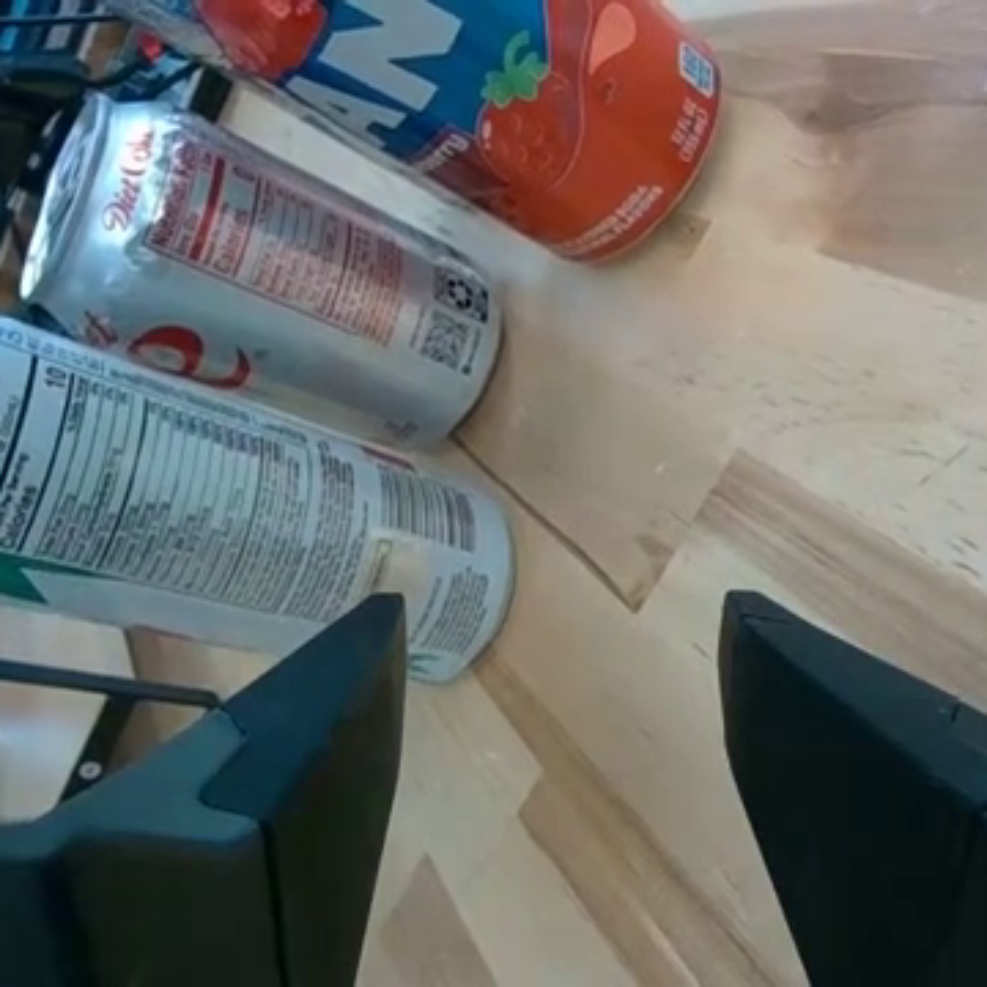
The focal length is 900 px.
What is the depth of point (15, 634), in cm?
48.5
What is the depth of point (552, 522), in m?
0.239
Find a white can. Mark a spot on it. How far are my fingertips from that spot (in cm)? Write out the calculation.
Where the fingertips would meet: pixel (581, 650), depth ≈ 10.9 cm
White can: pixel (26, 475), depth ≈ 16.5 cm
Forward = object depth - fingertip depth = 16.5 - 10.9 = 5.6 cm
Right of the fingertips ≈ -9.8 cm
Down from the fingertips ≈ -2.3 cm
Straight-line distance = sqrt(forward^2 + right^2 + down^2) = sqrt(5.6^2 + (-9.8)^2 + (-2.3)^2) = 11.5 cm
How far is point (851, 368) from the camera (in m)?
0.181
